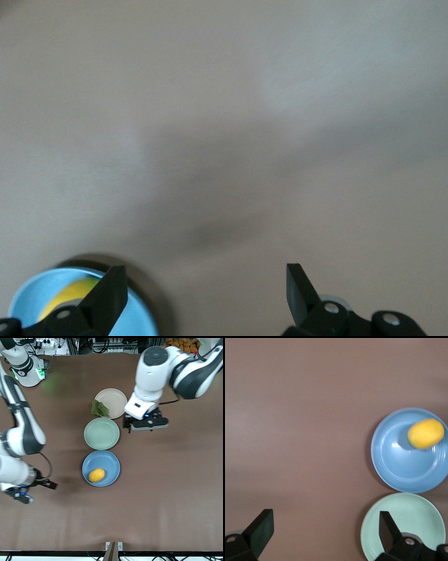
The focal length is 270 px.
**Question:** Distance and direction, both horizontal and vertical, from the gripper's aim to the blue plate near (x=31, y=298) (centimeters)?
**Answer:** left: 22.2cm, then down: 11.4cm

**Question:** Tell me whether the jaws would still fall short of the blue plate near (x=31, y=298) once pushed 8.3cm along their axis.
**Answer:** yes

